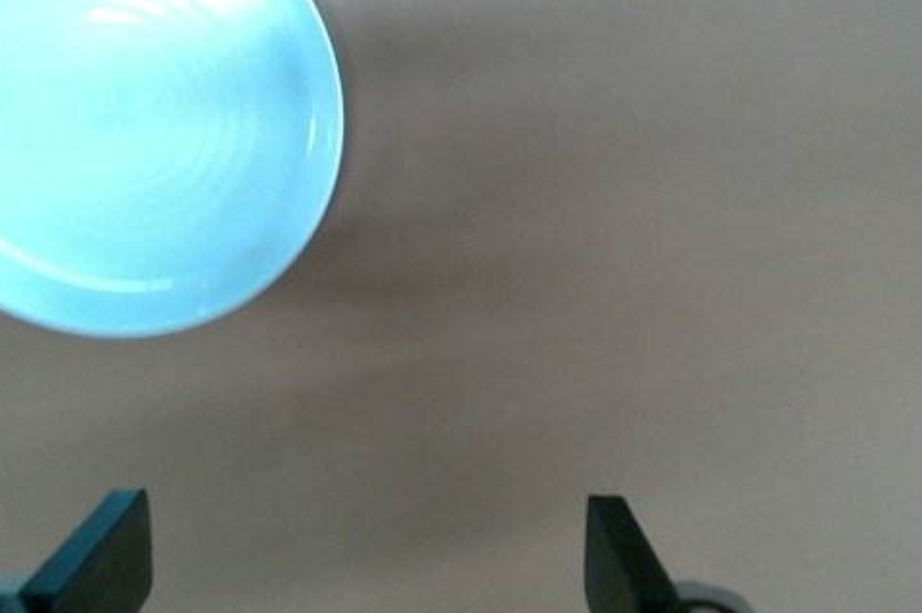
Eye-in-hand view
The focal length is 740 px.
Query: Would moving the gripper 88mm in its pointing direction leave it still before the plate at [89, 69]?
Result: Yes.
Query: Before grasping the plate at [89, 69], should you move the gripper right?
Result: No.
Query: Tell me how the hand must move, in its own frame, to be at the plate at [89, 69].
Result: Left: 123mm, up: 114mm, forward: 148mm.
